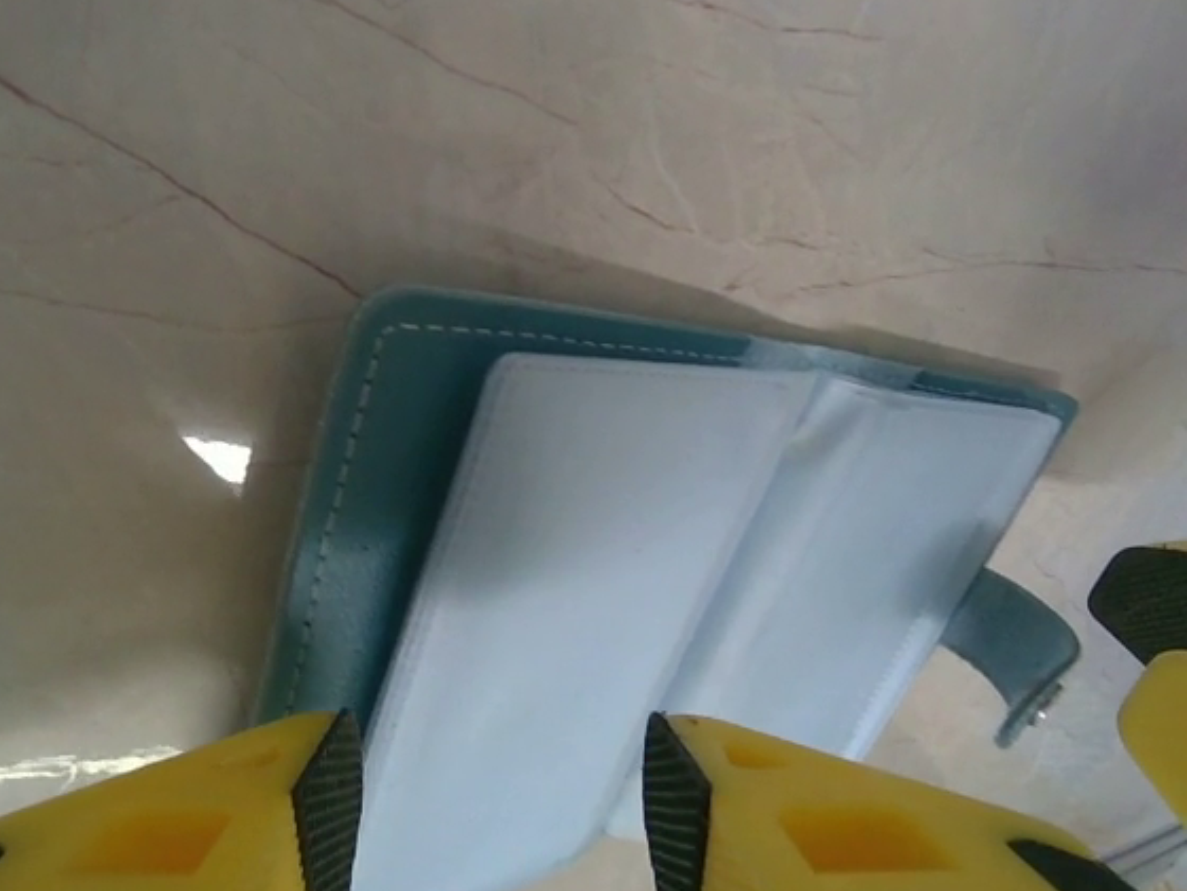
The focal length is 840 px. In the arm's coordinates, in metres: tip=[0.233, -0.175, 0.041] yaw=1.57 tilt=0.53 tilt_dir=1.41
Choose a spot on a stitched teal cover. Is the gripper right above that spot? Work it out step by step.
Stitched teal cover: at (340, 525)
Going straight down, the gripper lands at: (449, 679)
Gap right in the image ≈ -0.011 m
Gap up in the image ≈ 0.026 m
Image right, in the arm's axes = (cos(yaw), sin(yaw)) = (cos(1.57), sin(1.57)) = (0.001, 1.000)
Image up, in the arm's axes = (-sin(yaw), cos(yaw)) = (-1.000, 0.001)
Move = gap right × image right + gap up × image up = -0.011 × (0.001, 1.000) + 0.026 × (-1.000, 0.001) = (-0.026, -0.011) m
Goal = tip + move = (0.233, -0.175) + (-0.026, -0.011) = (0.207, -0.186) m
Distance to move = √((-0.026)² + (-0.011)²) = 0.028 m
Lined up (within 0.02 m)? 0.028 ≥ 0.02, so no
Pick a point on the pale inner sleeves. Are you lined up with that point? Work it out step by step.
Pale inner sleeves: at (552, 609)
Going straight down, the gripper lands at: (449, 679)
Gap right in the image ≈ 0.015 m
Gap up in the image ≈ 0.004 m
Image right, in the arm's axes = (cos(yaw), sin(yaw)) = (cos(1.57), sin(1.57)) = (0.001, 1.000)
Image up, in the arm's axes = (-sin(yaw), cos(yaw)) = (-1.000, 0.001)
Move = gap right × image right + gap up × image up = 0.015 × (0.001, 1.000) + 0.004 × (-1.000, 0.001) = (-0.004, 0.015) m
Goal = tip + move = (0.233, -0.175) + (-0.004, 0.015) = (0.229, -0.160) m
Distance to move = √((-0.004)² + 0.015²) = 0.016 m
Lined up (within 0.02 m)? 0.016 < 0.02, so yes
